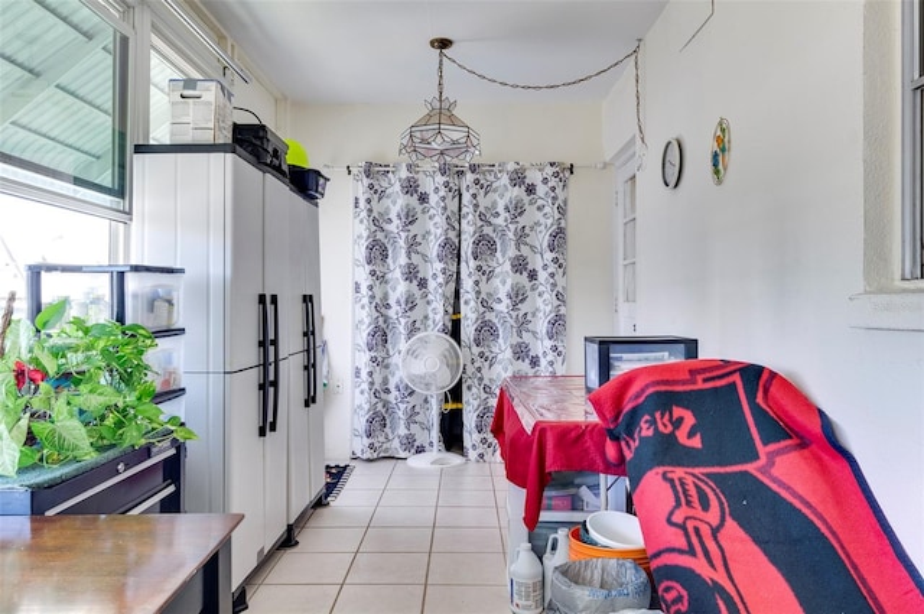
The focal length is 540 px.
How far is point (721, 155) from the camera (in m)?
2.326
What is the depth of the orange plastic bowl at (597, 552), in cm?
193.1
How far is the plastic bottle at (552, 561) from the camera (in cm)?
210.9
